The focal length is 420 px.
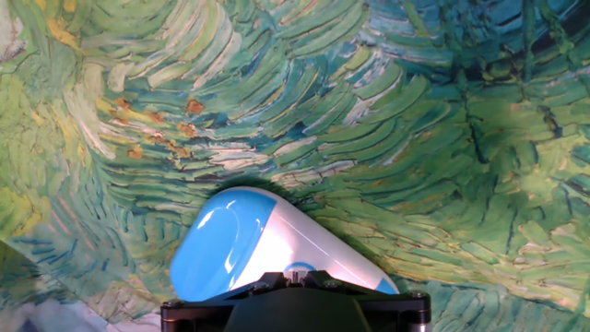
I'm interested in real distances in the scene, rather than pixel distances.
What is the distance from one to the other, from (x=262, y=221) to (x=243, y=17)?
5.21 inches

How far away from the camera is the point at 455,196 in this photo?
0.258 meters

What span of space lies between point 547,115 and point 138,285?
1.226 ft

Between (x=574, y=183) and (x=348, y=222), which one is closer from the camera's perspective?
(x=574, y=183)

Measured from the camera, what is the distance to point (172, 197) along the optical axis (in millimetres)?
335

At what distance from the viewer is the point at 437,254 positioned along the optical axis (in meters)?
0.281

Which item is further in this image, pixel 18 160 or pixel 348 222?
pixel 18 160

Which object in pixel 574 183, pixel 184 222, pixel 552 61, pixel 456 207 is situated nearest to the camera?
pixel 552 61

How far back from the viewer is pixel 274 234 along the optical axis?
0.946ft

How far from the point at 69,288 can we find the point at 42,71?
256 mm

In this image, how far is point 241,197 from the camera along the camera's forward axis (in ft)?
0.958

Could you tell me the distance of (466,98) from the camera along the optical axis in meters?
0.227

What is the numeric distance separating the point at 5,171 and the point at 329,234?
32.1cm

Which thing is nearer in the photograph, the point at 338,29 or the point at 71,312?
the point at 338,29

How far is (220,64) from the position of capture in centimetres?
26.4

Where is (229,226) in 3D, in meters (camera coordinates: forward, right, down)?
(0.301, -0.050, 0.039)

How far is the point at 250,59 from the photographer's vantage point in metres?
0.257

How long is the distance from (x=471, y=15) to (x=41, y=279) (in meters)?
0.502

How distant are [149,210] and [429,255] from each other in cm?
22.5

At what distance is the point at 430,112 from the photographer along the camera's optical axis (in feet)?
0.780

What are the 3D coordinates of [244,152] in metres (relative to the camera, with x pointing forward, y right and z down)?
(0.292, -0.038, -0.014)

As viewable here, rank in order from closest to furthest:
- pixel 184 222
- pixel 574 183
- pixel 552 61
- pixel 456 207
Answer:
pixel 552 61 → pixel 574 183 → pixel 456 207 → pixel 184 222

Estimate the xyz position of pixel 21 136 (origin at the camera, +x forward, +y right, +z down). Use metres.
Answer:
(0.362, -0.240, -0.031)
